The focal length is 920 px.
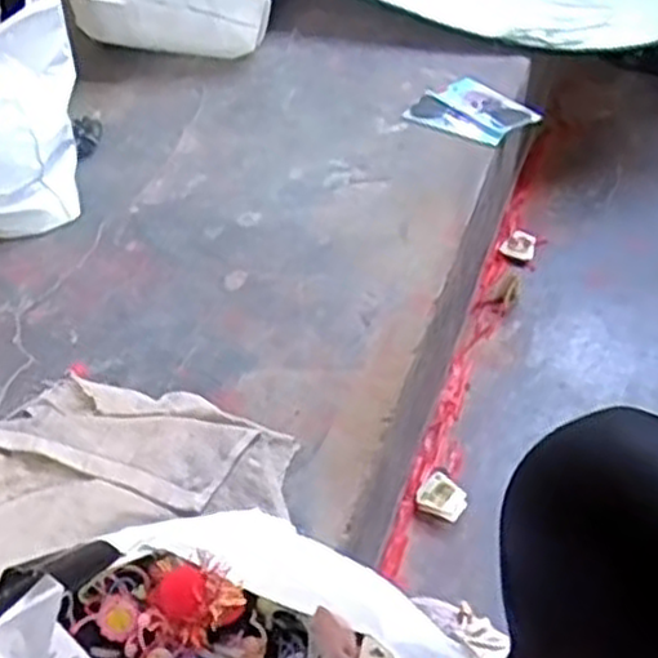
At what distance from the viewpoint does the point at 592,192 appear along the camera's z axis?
149.0cm

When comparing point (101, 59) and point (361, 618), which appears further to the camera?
point (101, 59)

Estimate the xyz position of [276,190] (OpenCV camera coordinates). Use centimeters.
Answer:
(-6.6, -17.5, 114.8)

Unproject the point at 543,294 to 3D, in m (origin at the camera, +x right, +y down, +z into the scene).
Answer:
(0.295, -0.048, 1.281)

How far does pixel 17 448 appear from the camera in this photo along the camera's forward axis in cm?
84.4

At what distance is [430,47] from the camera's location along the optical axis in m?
1.417

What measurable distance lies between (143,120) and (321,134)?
0.828ft

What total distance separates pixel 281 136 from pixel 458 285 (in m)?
0.368

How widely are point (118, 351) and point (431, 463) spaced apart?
382 mm

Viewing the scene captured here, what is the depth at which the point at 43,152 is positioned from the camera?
1.105m

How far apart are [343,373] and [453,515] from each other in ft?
0.708

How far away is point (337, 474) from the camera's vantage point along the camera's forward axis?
0.832m

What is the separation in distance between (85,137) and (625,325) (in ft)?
2.486

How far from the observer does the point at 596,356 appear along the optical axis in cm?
118.3

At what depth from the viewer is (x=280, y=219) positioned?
110.2cm

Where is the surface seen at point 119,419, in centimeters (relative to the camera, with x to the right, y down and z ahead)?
(-20.0, 8.7, 87.0)

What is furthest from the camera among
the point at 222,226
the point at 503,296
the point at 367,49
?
the point at 367,49

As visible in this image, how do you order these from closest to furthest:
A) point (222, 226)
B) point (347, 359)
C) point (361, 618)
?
point (361, 618), point (347, 359), point (222, 226)

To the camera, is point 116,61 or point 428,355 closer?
point 428,355

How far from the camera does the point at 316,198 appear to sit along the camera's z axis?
1.132 m

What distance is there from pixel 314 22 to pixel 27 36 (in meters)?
0.528

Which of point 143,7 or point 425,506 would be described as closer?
point 425,506

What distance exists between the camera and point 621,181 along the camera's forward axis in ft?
4.928
